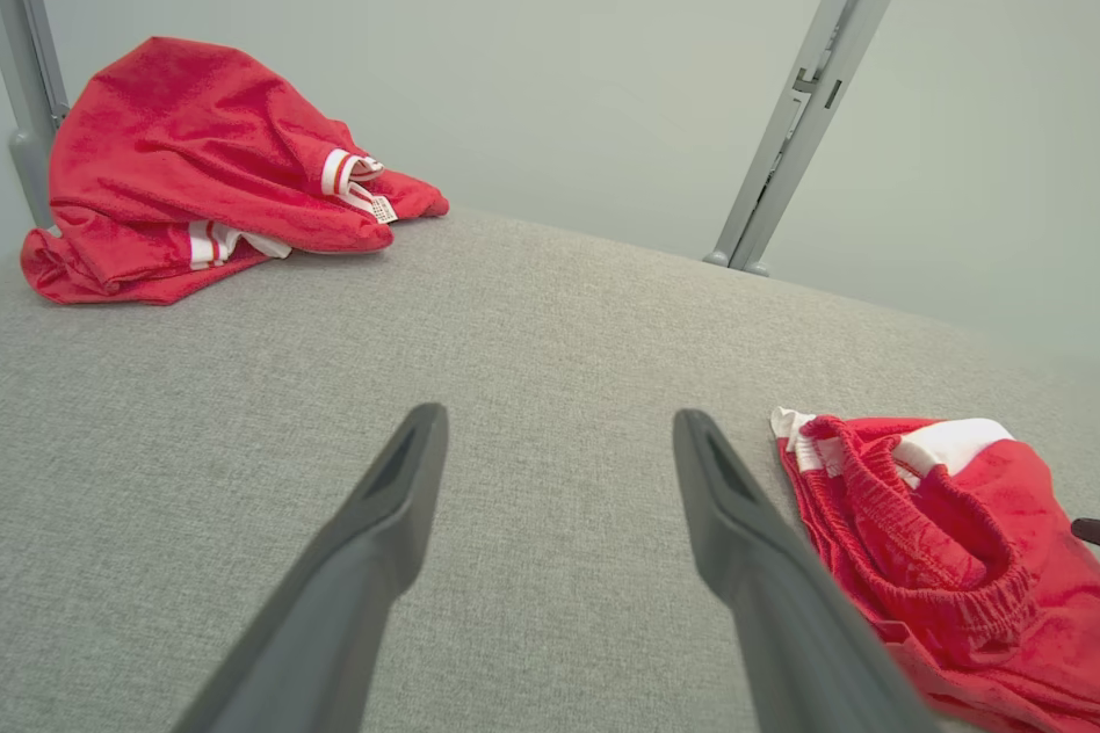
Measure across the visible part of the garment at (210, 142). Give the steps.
Real size ~ 13.4 cm
Endpoints: (185, 41), (243, 268)
Size in the image = sqrt((243 - 185)**2 + (268 - 41)**2) = 234 px
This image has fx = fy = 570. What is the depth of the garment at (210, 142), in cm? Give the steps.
Depth = focal length * real size / size in the image = 570 * 13.4 / 234 = 32.6 cm
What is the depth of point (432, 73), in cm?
72.4
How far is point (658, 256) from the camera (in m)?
0.497
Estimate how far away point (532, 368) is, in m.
0.323
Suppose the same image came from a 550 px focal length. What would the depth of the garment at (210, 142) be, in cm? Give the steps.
Depth = focal length * real size / size in the image = 550 * 13.4 / 234 = 31.5 cm
